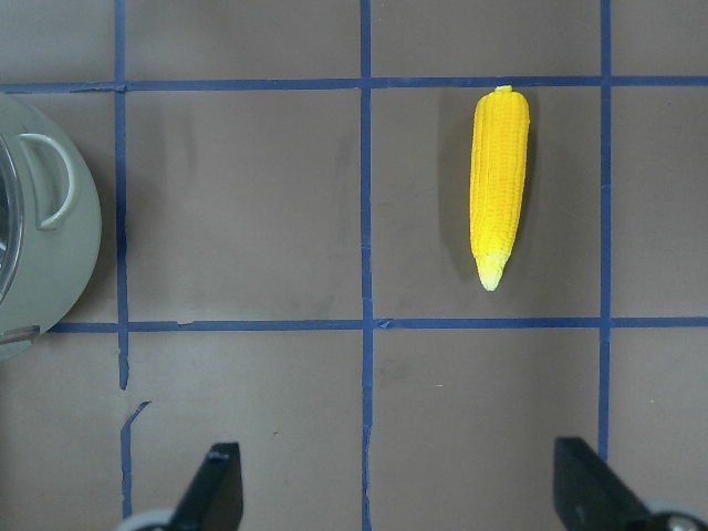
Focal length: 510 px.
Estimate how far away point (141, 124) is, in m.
0.506
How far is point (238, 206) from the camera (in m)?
0.510
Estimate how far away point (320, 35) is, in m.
0.502
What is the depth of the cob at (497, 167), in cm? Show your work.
True span ≈ 18.8 cm
Edge pixels: (488, 290), (504, 86)
Span in pixels = sqrt((504 - 488)^2 + (290 - 86)^2) = 205 px
Depth = focal length * true span / span in pixels = 510 * 18.8 / 205 = 46.8 cm
